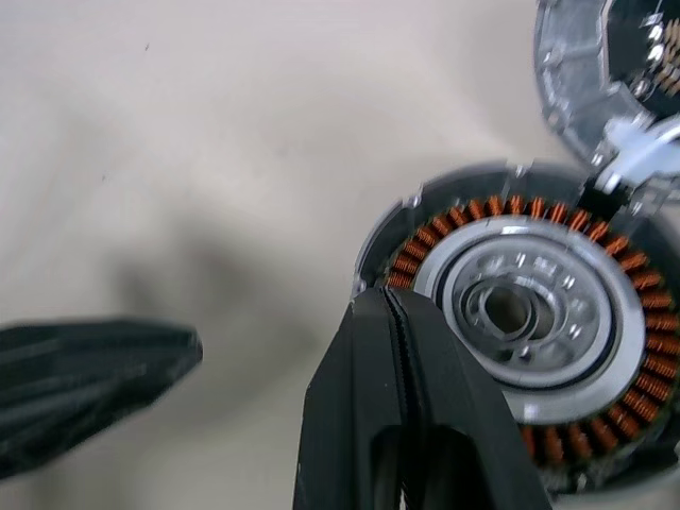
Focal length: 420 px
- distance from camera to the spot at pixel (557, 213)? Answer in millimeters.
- The depth is 128 mm.
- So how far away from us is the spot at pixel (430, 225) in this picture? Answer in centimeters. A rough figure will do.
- Somewhere near 13 cm.
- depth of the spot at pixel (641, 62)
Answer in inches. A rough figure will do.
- Roughly 4 in from the viewpoint.
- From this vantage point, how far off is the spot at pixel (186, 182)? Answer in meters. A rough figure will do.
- Looks like 0.19 m.
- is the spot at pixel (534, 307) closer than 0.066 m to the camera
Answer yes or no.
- no
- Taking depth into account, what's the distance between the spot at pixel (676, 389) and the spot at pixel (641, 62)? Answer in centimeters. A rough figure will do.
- Straight line: 8 cm.
